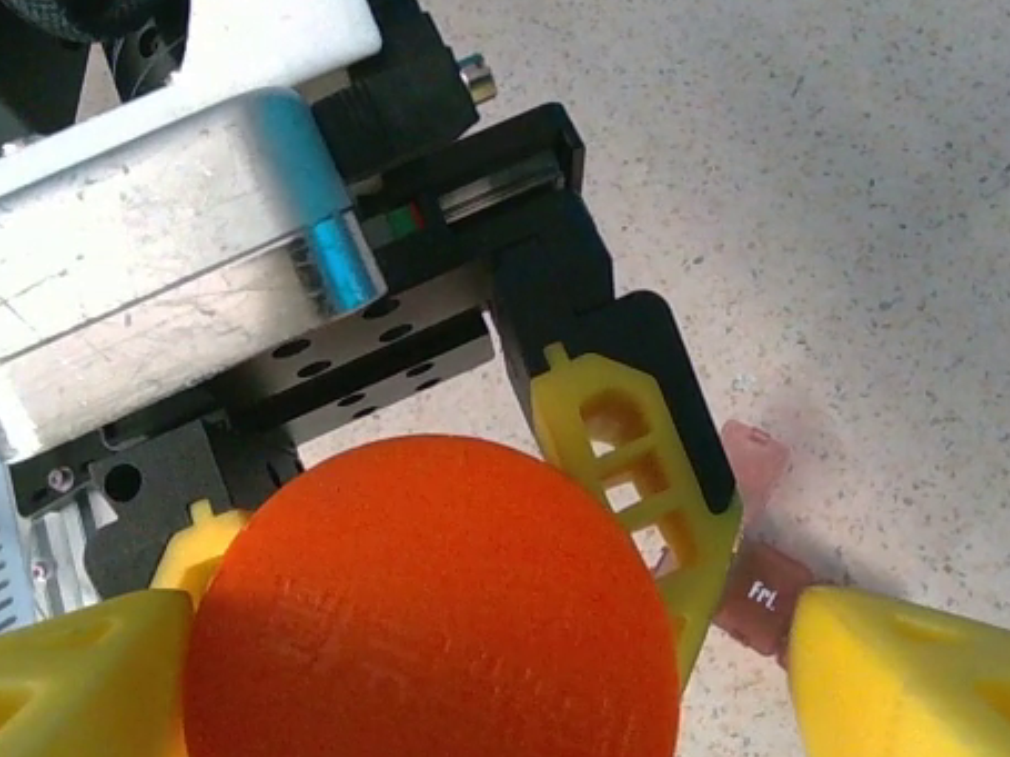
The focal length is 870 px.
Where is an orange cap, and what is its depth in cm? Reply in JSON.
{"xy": [436, 658], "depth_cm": 8.4}
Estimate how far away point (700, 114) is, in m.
0.445
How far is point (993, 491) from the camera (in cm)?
35.0
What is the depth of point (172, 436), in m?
0.142
